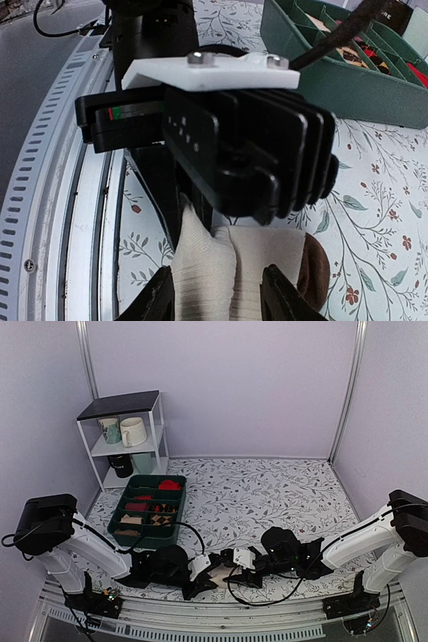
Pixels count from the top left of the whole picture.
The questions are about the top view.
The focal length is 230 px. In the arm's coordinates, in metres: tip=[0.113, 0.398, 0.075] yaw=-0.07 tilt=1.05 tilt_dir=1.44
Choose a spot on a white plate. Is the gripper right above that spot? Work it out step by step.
White plate: pixel (227, 72)
Spot straight below the gripper: (213, 279)
Gap right in the picture: about -0.004 m
Gap up in the picture: about 0.035 m
Picture right, in the arm's axes = (cos(yaw), sin(yaw)) = (cos(-0.07), sin(-0.07)) = (0.998, -0.070)
Picture up, in the arm's axes = (-sin(yaw), cos(yaw)) = (0.070, 0.998)
Move = gap right * picture right + gap up * picture up = -0.004 * (0.998, -0.070) + 0.035 * (0.070, 0.998) = (-0.002, 0.035) m
Goal = tip + move = (0.113, 0.398) + (-0.002, 0.035) = (0.111, 0.433) m
Length of the move = sqrt((-0.002)^2 + 0.035^2) = 0.035 m
Lined up (within 0.02 m)? 0.035 >= 0.02, so no
